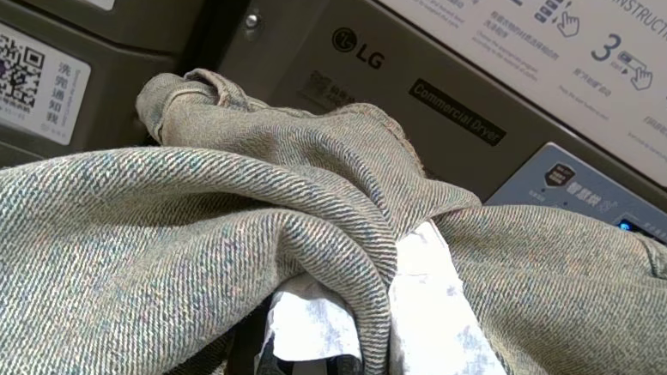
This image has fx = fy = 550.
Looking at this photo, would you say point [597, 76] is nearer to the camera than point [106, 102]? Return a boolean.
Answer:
True
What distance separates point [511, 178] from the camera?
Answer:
43.4 cm
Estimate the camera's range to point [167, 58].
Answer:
45.2 cm
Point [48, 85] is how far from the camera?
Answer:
44.3 cm
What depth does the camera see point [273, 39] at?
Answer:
40.1 cm
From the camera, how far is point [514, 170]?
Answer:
42.9 cm
